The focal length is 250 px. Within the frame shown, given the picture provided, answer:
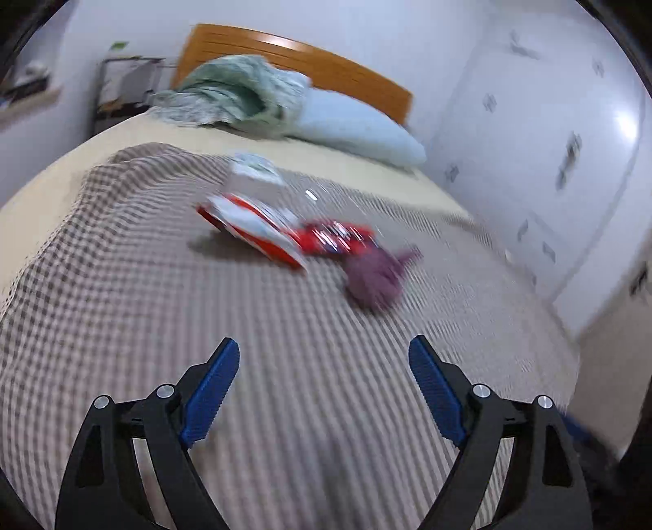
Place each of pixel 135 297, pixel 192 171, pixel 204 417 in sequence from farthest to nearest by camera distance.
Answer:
pixel 192 171 > pixel 135 297 > pixel 204 417

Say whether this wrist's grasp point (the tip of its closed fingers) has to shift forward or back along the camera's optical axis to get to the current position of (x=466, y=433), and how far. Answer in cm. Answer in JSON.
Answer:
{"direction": "back", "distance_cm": 7.6}

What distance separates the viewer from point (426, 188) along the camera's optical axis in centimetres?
118.4

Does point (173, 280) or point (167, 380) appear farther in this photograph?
point (173, 280)

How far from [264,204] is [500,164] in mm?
1854

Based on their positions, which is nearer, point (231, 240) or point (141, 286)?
point (141, 286)

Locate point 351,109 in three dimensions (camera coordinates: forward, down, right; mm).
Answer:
(1081, -838, 146)

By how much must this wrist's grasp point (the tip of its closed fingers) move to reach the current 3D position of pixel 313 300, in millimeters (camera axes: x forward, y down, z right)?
(146, -5, -10)

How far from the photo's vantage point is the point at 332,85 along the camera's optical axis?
1.400 metres

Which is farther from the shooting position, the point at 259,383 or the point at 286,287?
the point at 286,287

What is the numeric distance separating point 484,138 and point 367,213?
173.5 centimetres

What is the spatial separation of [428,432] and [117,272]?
34.9 cm

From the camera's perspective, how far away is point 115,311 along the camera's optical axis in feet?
0.550

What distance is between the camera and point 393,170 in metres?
1.229

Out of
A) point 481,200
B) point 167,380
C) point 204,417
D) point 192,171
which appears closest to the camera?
point 204,417

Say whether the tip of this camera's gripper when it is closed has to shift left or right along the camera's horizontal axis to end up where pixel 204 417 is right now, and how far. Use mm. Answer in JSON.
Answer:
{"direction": "left", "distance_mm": 41}

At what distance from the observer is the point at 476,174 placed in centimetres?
156.2

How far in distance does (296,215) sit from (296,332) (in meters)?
0.242

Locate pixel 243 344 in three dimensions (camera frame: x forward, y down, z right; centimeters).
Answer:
(20.3, 6.1, -6.9)

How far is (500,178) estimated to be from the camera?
1.368m

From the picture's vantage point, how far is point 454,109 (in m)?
1.683

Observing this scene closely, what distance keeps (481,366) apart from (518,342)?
0.209 meters

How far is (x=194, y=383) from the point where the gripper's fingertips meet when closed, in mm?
72

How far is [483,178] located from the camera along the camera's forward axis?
1505 millimetres

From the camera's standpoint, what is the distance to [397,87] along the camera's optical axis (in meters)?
1.509

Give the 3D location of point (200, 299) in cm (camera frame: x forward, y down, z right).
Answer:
(22.0, 2.4, -11.7)

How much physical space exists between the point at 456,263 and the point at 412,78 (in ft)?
6.194
